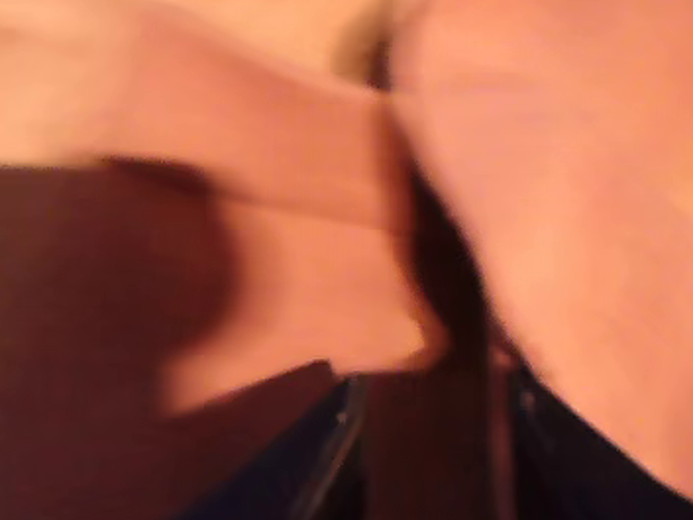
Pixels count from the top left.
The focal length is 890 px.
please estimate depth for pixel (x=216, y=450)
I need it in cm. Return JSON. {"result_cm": 15.1}
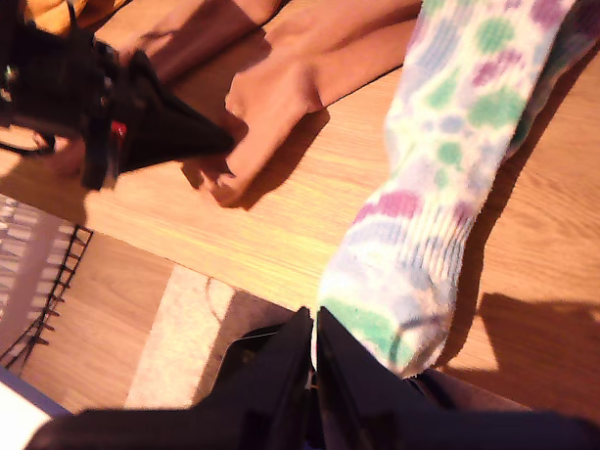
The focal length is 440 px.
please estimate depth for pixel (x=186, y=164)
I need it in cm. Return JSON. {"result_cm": 35.0}
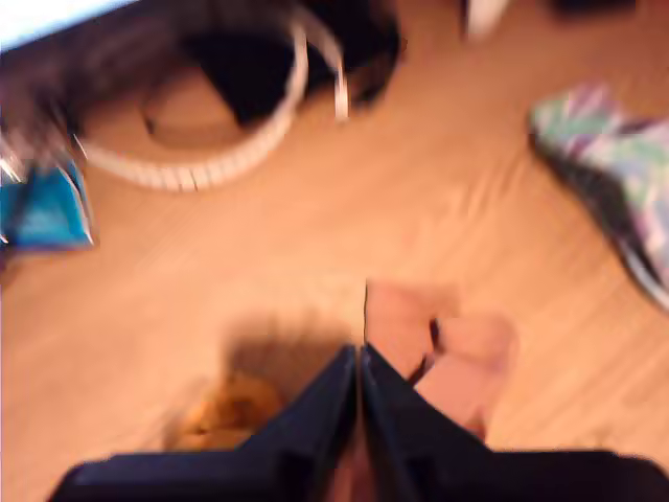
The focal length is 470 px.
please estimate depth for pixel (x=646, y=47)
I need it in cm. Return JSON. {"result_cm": 45.7}
